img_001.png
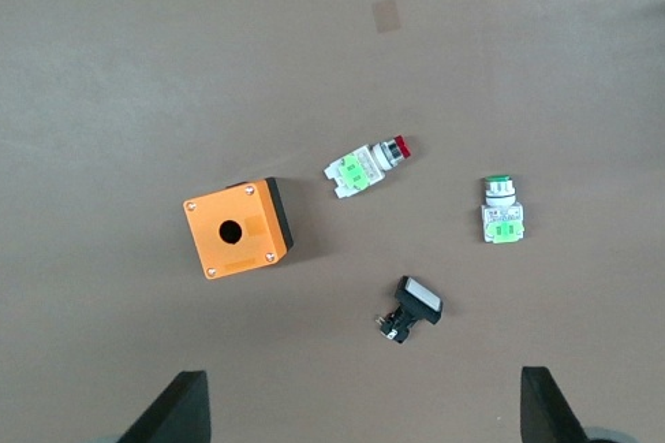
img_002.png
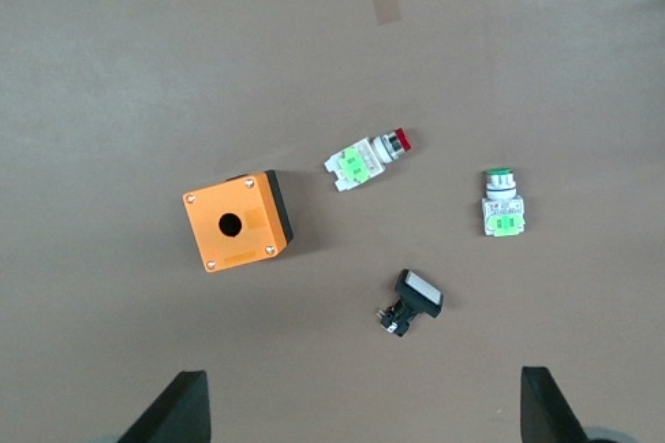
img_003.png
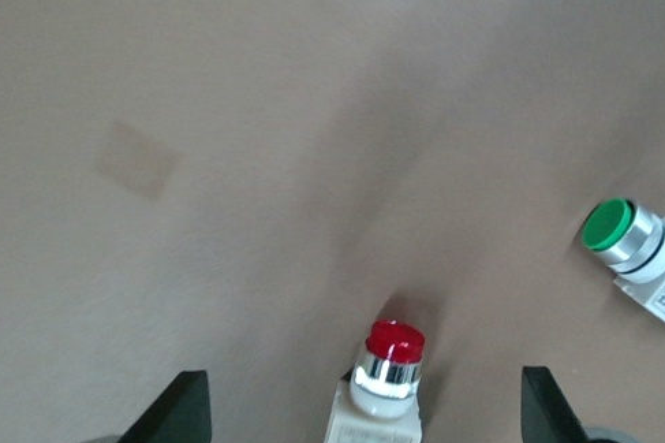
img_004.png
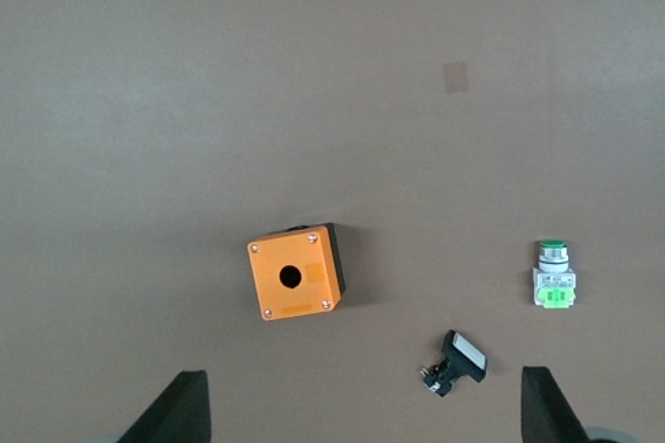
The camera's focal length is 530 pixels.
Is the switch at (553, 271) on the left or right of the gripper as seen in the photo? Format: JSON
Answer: {"value": "right"}
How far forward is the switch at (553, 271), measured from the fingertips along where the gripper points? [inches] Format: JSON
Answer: {"value_in": 13.8}
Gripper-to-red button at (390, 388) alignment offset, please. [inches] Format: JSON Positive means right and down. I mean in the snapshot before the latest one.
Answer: {"right_in": 0.2, "down_in": 0.9}
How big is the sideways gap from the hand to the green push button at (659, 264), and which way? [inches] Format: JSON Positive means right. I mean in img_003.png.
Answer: {"right_in": 4.4}
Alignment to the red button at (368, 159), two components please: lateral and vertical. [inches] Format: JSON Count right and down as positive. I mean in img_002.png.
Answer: {"right_in": -0.9, "down_in": -2.1}
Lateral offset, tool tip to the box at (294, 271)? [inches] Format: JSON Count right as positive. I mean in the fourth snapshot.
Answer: {"right_in": -3.7}
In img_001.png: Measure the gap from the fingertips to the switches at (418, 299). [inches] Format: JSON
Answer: {"value_in": 14.3}
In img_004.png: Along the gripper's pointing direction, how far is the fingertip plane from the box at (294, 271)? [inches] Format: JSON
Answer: {"value_in": 13.6}
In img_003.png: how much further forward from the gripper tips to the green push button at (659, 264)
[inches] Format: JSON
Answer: {"value_in": 1.8}
